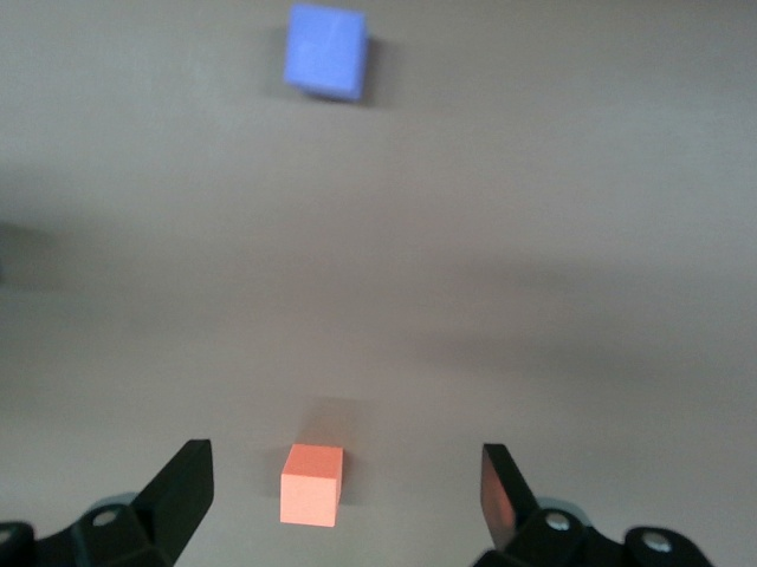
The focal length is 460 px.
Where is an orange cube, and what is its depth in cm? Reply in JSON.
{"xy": [312, 483], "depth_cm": 49.6}
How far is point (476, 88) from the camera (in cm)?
43.9
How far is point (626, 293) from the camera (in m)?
0.49
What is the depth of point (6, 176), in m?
0.47
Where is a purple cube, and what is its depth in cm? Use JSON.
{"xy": [325, 51], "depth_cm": 37.9}
